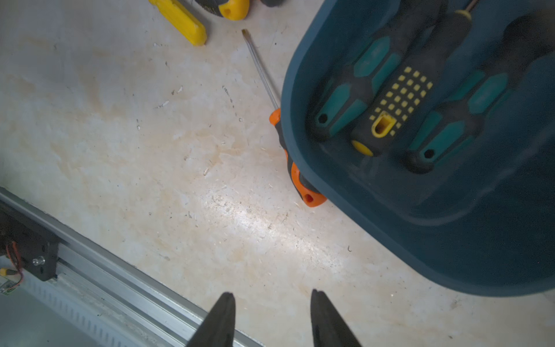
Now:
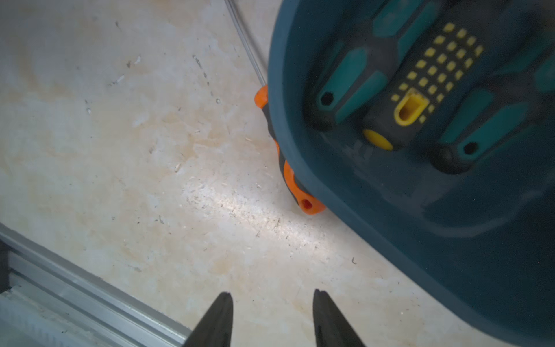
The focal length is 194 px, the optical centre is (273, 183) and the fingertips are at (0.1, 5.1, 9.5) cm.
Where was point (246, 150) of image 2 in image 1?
[261, 157]
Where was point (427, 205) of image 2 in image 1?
[405, 201]
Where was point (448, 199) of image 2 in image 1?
[421, 195]
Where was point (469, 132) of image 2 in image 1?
[427, 142]
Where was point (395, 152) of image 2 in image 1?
[376, 158]
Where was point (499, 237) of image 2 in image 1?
[463, 225]
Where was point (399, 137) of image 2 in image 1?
[377, 146]
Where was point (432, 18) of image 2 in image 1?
[395, 63]
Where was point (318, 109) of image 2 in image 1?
[316, 125]
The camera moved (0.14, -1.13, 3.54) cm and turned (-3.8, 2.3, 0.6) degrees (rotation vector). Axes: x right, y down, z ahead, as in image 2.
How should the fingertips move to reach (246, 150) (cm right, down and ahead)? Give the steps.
Same point in image 1: (261, 157)
Lens distortion: small
Without the rotation = (261, 157) rotated by (3.8, -2.3, -0.6) degrees = (253, 144)
Disparity in x = 253 − 246 = 7 px, too small to triangulate
Estimated depth ≈ 14.4 cm
Right of the camera = (x − centre x) × depth / focal length = (246 − 273) × 14.4 / 194 = -2.0 cm
Down from the camera = (y − centre y) × depth / focal length = (150 − 183) × 14.4 / 194 = -2.4 cm
Offset = (right, down, depth) − fingertips = (-2.0, -2.4, 14.4) − (0.1, 5.1, 9.5) = (-2.1, -7.5, 4.9) cm
Would the fingertips close on that exact spot? no
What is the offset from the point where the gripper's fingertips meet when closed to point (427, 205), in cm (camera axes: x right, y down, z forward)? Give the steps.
Same point in image 1: (405, 201)
Lens distortion: small
Without the rotation = (405, 201) rotated by (3.8, -2.3, -0.6) degrees = (394, 186)
Disparity in x = 394 − 427 = -33 px
Pixels from centre = 394 − 273 = 121 px
Depth = (focal length × move right − pixels from centre × move ahead) / disparity = (194 × 0.14 − 121 × 3.54) / (-33) = (27.16 − 428.34) / (-33) = -401.18 / (-33) = 12.2 cm
Right of the camera = (x − centre x) × depth / focal length = (427 − 273) × 12.2 / 194 = 9.7 cm
Down from the camera = (y − centre y) × depth / focal length = (205 − 183) × 12.2 / 194 = 1.4 cm
Offset = (right, down, depth) − fingertips = (9.7, 1.4, 12.2) − (0.1, 5.1, 9.5) = (9.6, -3.7, 2.7) cm
Would the fingertips close on that exact spot? no
